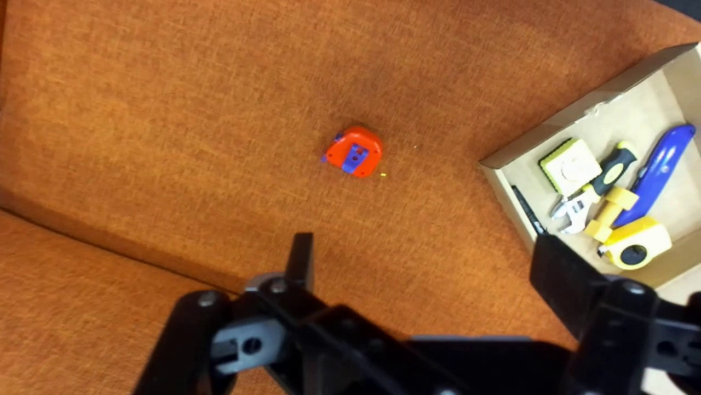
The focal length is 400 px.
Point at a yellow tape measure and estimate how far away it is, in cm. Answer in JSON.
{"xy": [643, 236], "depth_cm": 48.8}
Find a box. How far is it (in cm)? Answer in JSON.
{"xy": [575, 113], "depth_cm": 45.3}
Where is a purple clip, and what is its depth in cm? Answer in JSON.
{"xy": [355, 158], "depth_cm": 46.3}
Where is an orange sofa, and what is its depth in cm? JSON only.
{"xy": [192, 127], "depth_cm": 48.7}
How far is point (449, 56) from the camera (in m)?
0.470
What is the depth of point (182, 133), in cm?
49.0
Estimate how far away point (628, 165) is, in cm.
48.7
